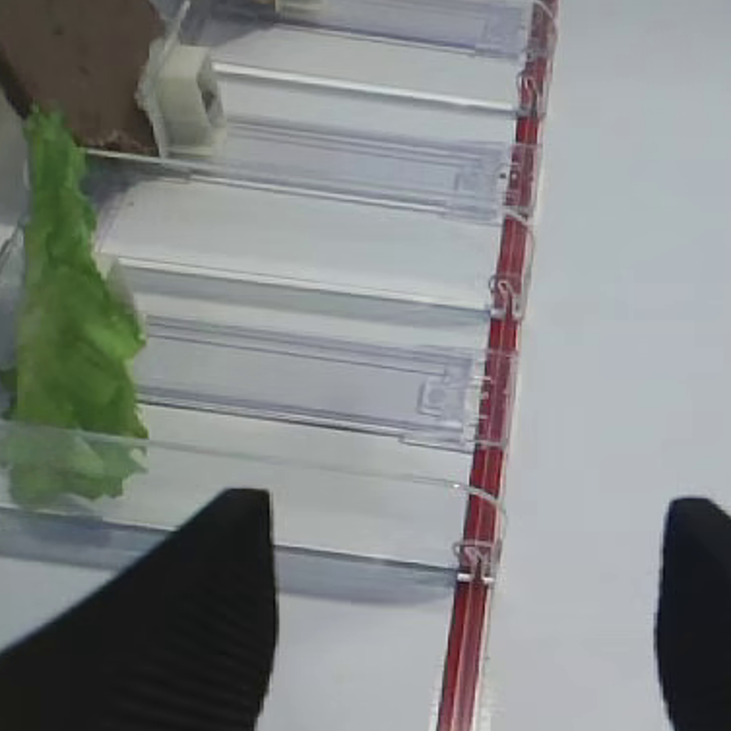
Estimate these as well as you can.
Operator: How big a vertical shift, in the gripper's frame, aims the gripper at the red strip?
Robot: 11.5 centimetres down
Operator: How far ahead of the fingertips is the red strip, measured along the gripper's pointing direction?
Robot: About 12.9 centimetres
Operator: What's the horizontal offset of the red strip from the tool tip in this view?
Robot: 0.2 centimetres to the left
